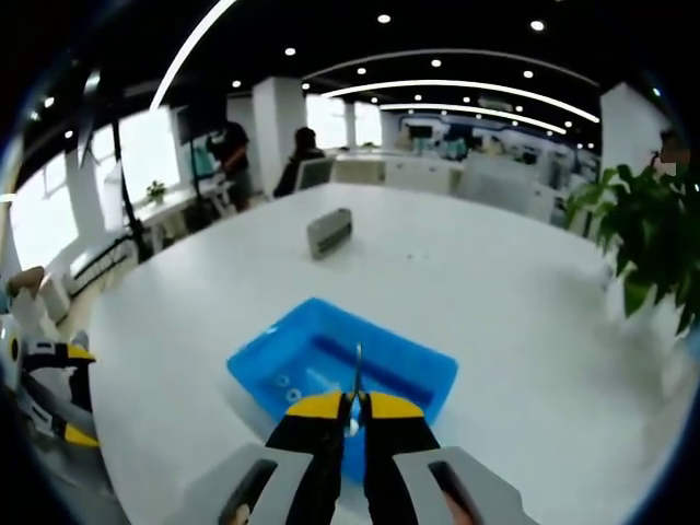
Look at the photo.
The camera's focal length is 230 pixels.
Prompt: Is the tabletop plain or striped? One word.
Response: Plain

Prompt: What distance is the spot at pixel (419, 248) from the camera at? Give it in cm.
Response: 45.6 cm from the camera.

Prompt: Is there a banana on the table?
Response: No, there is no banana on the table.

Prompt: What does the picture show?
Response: A gripper with yellow-and-black fingers reaches over a blue tray on a white table in an office, with a small grey block, a leafy plant and people in view.

